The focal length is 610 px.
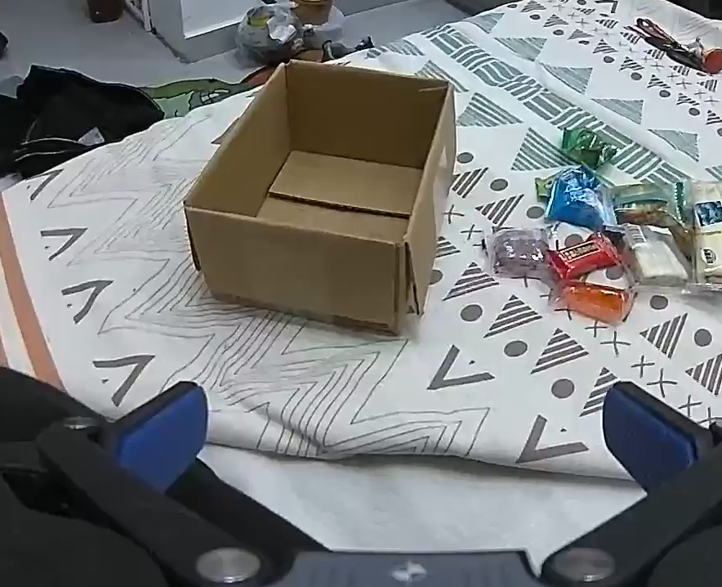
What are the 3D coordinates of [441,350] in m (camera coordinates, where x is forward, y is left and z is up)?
(0.432, -0.057, -0.041)

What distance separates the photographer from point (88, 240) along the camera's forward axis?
0.49 m

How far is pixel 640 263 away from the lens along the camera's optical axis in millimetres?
449

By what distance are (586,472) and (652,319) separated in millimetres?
152

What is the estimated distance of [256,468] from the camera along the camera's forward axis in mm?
377

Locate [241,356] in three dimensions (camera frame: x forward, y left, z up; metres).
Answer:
(0.425, 0.085, -0.045)

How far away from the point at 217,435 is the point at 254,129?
0.25 metres

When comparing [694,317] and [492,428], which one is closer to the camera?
[492,428]

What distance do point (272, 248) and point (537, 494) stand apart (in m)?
0.23

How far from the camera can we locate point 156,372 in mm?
402

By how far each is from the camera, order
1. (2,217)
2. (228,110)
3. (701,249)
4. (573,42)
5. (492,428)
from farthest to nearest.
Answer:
(573,42) > (228,110) > (2,217) > (701,249) > (492,428)

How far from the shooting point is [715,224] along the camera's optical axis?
450mm

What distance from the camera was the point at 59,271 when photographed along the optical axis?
1.522ft

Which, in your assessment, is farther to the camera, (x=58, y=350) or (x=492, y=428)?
(x=58, y=350)

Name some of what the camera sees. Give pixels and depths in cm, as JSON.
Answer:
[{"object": "empty open cardboard box", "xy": [324, 197], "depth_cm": 53.5}, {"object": "patterned blanket", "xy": [578, 351], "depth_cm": 42.0}, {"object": "red packet", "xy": [581, 257], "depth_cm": 46.3}, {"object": "long white bar", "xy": [718, 226], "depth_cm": 44.8}]

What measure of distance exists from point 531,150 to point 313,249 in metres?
0.32

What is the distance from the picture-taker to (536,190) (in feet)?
1.79

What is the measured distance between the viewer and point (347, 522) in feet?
1.15
